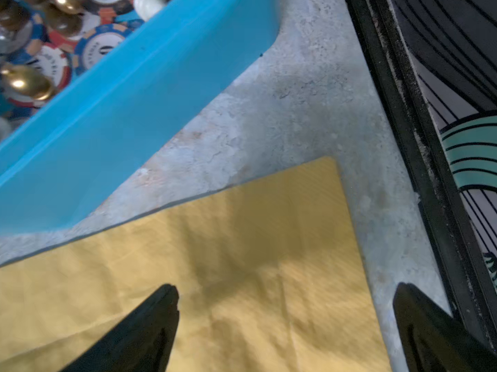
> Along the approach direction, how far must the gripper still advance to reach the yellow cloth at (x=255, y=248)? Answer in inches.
1.4
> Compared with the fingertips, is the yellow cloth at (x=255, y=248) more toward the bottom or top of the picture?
top
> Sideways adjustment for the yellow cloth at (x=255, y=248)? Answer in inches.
0.6 to the left
